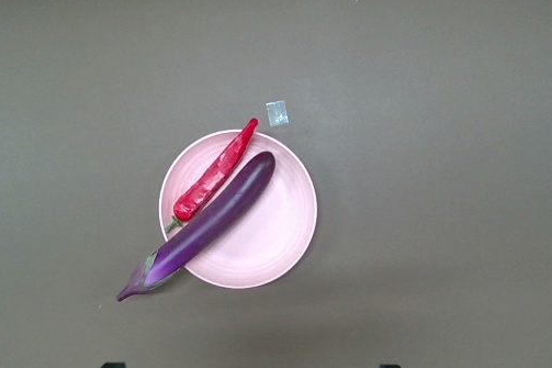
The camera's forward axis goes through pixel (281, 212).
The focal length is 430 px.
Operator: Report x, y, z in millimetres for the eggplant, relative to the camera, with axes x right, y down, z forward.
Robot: (-49, -19, 502)
